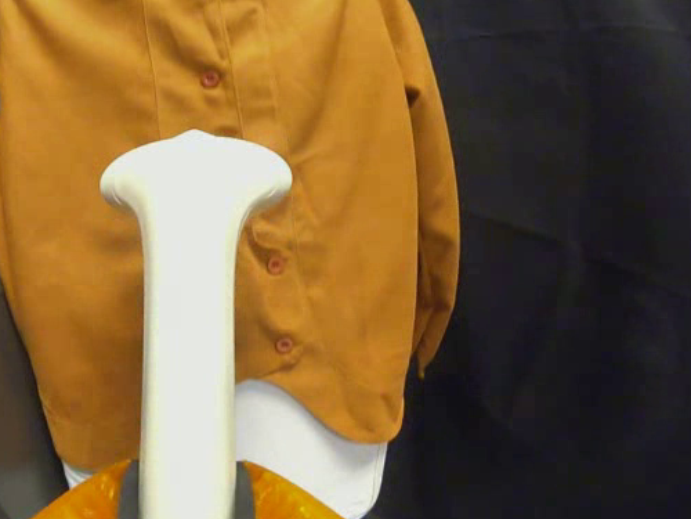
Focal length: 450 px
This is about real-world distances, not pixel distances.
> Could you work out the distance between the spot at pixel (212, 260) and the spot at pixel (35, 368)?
30.9 cm
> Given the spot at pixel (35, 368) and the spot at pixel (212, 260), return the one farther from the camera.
The spot at pixel (35, 368)
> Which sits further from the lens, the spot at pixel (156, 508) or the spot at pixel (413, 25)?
The spot at pixel (413, 25)
